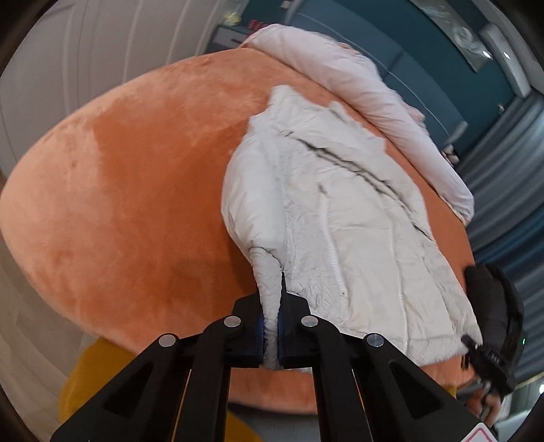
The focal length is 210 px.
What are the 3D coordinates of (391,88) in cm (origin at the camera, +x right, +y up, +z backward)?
(98.6, 117.0, -126.0)

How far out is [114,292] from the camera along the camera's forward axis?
13.9 centimetres

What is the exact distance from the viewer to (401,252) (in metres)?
0.318

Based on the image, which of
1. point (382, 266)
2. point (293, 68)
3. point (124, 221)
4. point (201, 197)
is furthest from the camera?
point (293, 68)

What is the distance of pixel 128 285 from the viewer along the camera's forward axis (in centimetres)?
14.9

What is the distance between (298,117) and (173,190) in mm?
293

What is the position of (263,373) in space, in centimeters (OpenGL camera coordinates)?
(-1.0, -13.8, -16.6)

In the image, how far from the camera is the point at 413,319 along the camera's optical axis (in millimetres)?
247

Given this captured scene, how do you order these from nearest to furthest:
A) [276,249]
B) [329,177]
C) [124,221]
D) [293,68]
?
1. [276,249]
2. [124,221]
3. [329,177]
4. [293,68]

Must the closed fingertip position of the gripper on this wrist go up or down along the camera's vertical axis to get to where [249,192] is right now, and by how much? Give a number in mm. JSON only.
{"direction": "up", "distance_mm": 62}

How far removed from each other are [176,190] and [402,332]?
34.2cm

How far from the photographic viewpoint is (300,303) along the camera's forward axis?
9.2 centimetres

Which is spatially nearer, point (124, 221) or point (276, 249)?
point (276, 249)

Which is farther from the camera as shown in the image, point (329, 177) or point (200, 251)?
point (329, 177)

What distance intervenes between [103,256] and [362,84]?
105.6 centimetres

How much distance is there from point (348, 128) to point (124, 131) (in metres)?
0.490

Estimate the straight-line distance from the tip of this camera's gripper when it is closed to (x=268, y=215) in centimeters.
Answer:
4.8

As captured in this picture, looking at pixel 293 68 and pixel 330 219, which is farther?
pixel 293 68

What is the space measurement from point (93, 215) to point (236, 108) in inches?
12.72

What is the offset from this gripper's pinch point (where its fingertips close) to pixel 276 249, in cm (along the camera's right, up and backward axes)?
(0.2, 2.1, -0.5)

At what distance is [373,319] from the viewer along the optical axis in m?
0.217

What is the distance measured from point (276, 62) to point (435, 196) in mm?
1047

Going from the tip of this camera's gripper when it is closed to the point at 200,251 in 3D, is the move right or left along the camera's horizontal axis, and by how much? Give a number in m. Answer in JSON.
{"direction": "left", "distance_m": 0.073}

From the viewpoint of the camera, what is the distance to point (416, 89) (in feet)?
3.969

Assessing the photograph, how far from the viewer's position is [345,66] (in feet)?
2.307

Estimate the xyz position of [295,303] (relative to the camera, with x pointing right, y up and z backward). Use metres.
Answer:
(0.010, -0.035, -0.093)

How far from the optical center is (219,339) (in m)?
0.066
